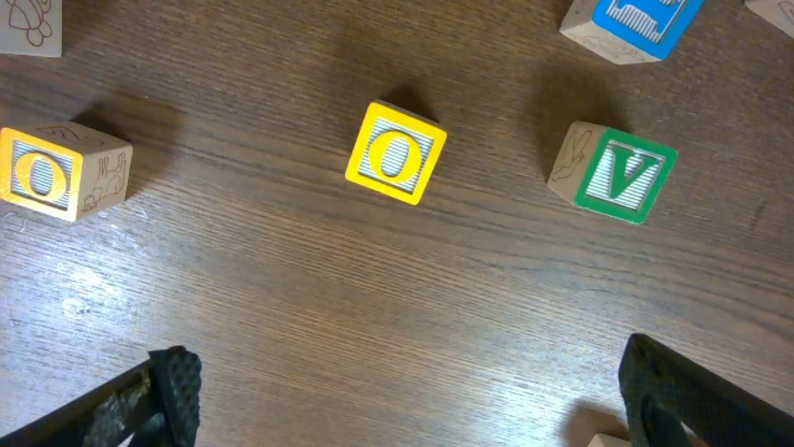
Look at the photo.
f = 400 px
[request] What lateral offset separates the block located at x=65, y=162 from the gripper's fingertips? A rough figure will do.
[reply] Left by 13 centimetres
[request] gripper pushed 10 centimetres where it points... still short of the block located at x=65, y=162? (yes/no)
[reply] No
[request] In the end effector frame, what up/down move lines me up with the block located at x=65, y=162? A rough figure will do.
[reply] Up by 3 centimetres
